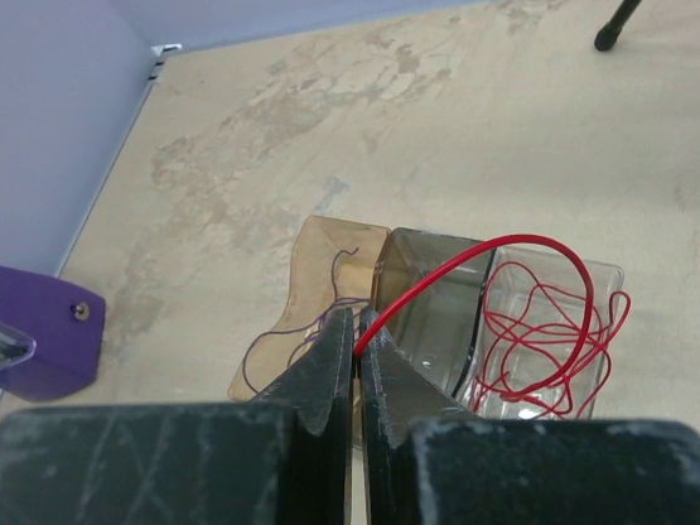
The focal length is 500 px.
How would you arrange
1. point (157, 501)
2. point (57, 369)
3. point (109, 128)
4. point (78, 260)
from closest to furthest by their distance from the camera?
point (157, 501)
point (57, 369)
point (78, 260)
point (109, 128)

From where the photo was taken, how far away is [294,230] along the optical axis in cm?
50.5

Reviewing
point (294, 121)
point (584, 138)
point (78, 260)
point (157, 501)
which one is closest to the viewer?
point (157, 501)

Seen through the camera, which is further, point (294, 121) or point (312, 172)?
point (294, 121)

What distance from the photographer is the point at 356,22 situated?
61.9cm

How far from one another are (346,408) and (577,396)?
31.2cm

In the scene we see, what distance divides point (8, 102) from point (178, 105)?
0.655 ft

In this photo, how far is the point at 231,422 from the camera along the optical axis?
0.033m

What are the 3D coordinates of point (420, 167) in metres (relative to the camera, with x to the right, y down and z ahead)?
(0.068, -0.092, 0.479)

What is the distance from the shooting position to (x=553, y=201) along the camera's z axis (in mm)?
411

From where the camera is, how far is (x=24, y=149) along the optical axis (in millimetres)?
634

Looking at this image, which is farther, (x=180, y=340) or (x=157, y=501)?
(x=180, y=340)

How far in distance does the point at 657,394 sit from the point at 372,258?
240 mm

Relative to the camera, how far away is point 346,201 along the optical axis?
496mm

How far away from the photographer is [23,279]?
1.586 ft

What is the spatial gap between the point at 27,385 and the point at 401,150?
0.443 meters

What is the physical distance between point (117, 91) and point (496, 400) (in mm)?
705

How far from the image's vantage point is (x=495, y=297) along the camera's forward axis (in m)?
0.392

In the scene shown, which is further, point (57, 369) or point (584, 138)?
point (57, 369)

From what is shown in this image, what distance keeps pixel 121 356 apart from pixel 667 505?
1.831ft

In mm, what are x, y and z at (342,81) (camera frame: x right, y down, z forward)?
(-9, -211, 579)

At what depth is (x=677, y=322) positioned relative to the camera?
0.335 m

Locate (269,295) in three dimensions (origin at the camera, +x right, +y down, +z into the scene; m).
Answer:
(-0.077, 0.032, 0.480)
